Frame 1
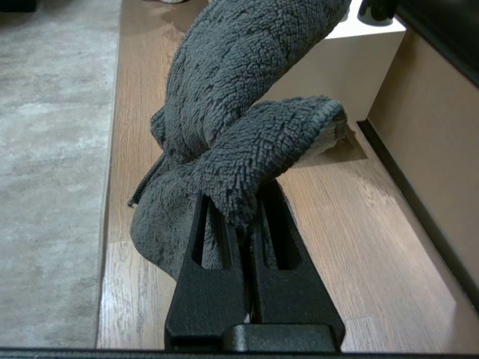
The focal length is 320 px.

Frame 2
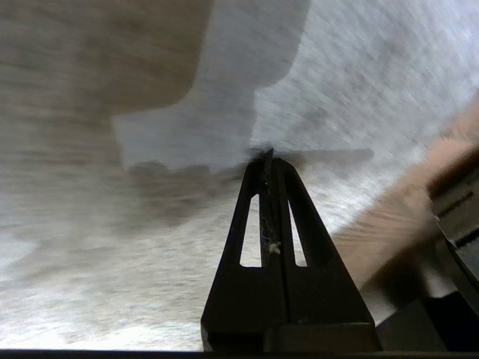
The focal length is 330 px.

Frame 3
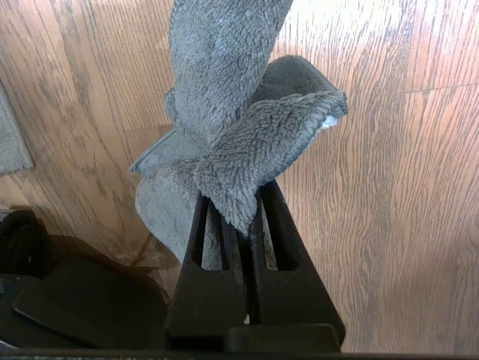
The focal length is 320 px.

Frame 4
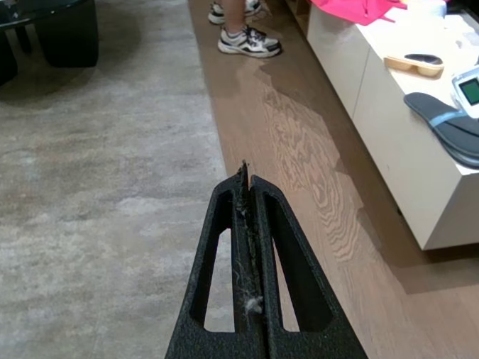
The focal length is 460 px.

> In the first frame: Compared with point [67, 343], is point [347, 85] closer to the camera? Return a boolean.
false
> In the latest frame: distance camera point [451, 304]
Measured from the camera, point [451, 304] is 127.5 cm away.
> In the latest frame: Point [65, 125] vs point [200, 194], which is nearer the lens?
Comparing point [65, 125] with point [200, 194], the nearer to the camera is point [200, 194].
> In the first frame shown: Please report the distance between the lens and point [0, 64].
The distance between the lens and point [0, 64] is 134.7 cm.
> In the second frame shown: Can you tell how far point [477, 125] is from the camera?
Relative to the camera, point [477, 125] sits at a depth of 18.5 cm.
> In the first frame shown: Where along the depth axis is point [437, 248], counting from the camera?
The distance between the lens and point [437, 248] is 90.6 cm.
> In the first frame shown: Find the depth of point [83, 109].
The estimated depth of point [83, 109] from the camera is 119.1 cm.
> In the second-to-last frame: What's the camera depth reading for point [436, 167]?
Point [436, 167] lies at roughly 50.2 cm from the camera.
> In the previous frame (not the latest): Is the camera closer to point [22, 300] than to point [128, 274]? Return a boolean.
true
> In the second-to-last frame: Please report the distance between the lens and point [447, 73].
Looking through the camera, point [447, 73] is about 44.2 cm away.
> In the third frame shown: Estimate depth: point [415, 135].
Seen from the camera, point [415, 135] lies at a depth of 47.7 cm.
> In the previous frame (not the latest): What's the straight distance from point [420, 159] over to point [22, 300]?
The distance from point [420, 159] to point [22, 300] is 54.4 cm.
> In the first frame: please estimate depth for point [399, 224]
The depth of point [399, 224] is 97.1 cm.
